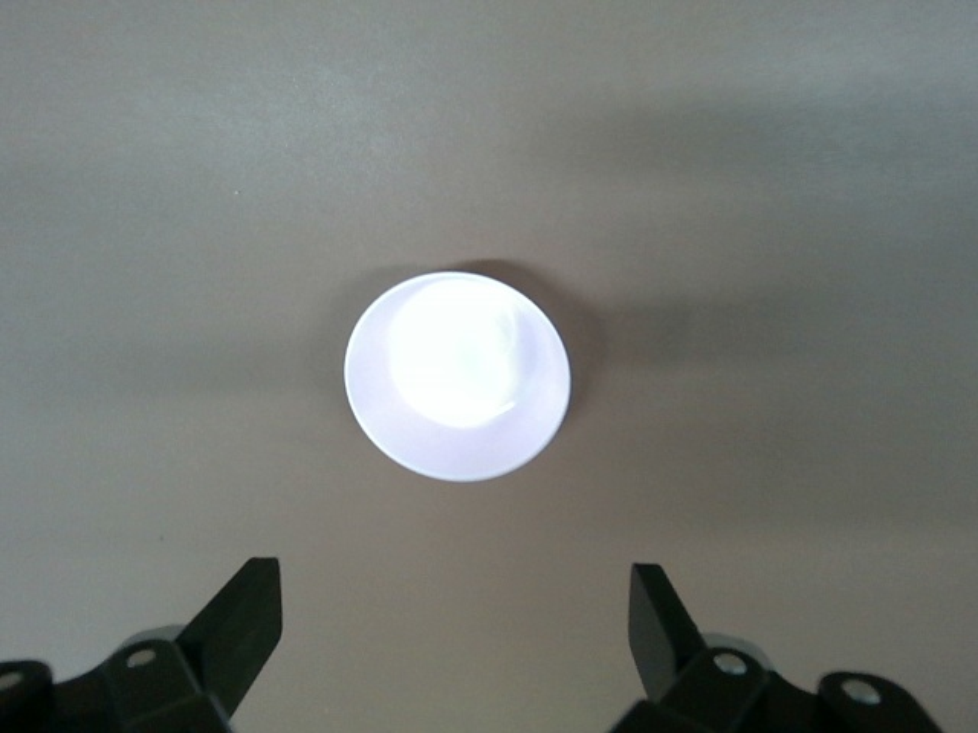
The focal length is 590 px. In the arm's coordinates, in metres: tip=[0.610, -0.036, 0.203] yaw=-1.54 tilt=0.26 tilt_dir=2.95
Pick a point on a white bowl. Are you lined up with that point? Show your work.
White bowl: pixel (456, 370)
Where the gripper would land: (495, 365)
Offset right in the picture: about -0.023 m
Offset up in the picture: about -0.003 m
Picture right, in the arm's axes = (cos(yaw), sin(yaw)) = (cos(-1.54), sin(-1.54)) = (0.031, -1.000)
Picture up, in the arm's axes = (-sin(yaw), cos(yaw)) = (1.000, 0.031)
Move = offset right * picture right + offset up * picture up = -0.023 * (0.031, -1.000) + (-0.003) * (1.000, 0.031) = (-0.004, 0.023) m
New position = tip + move = (0.610, -0.036) + (-0.004, 0.023) = (0.606, -0.013) m
Distance to move = sqrt((-0.004)^2 + 0.023^2) = 0.023 m
Lined up (within 0.02 m)? 0.023 >= 0.02, so no
